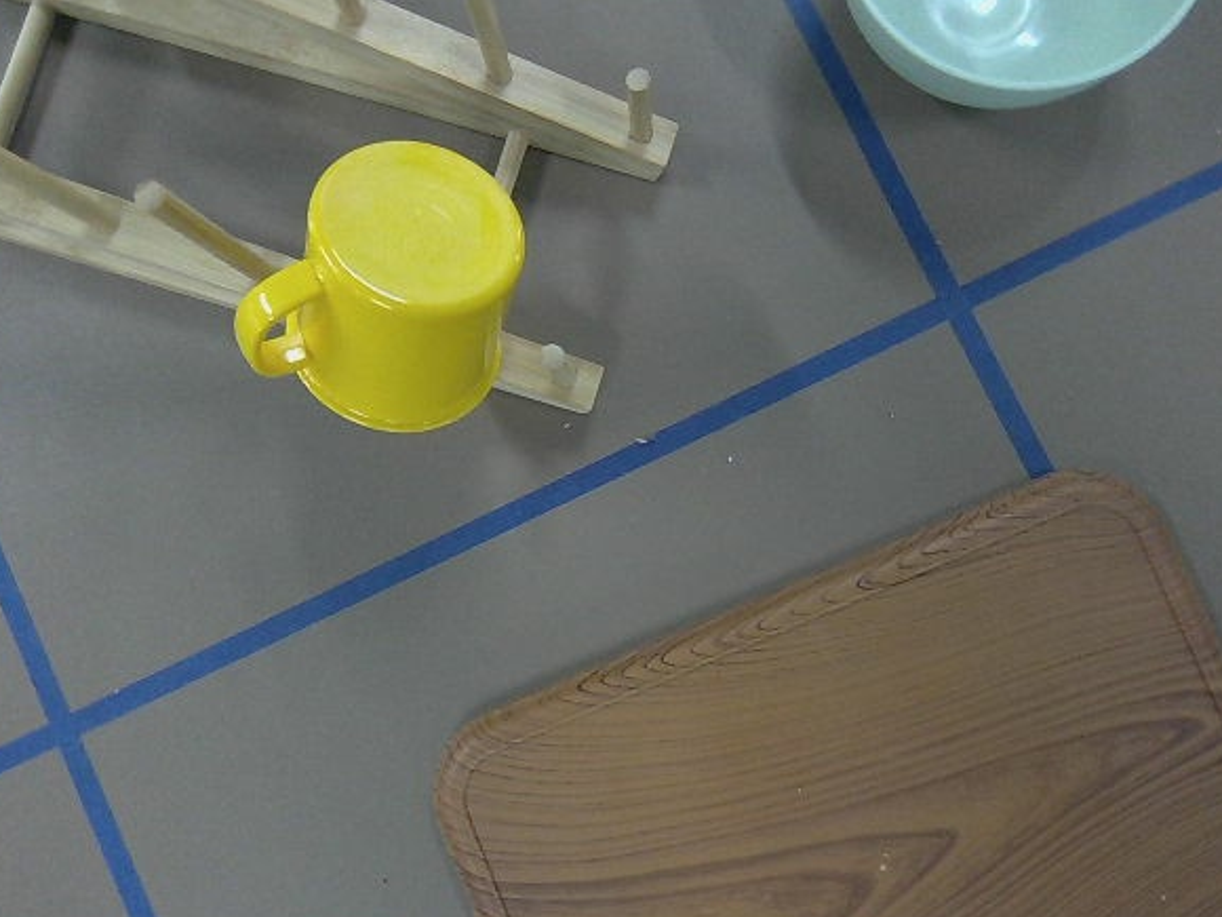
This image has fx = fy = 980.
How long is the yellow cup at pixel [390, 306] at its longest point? I'd put the yellow cup at pixel [390, 306] at 9.4 cm.
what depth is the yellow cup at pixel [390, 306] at Depth: 28.7 cm.
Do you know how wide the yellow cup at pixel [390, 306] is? That'd be about 6.7 cm.
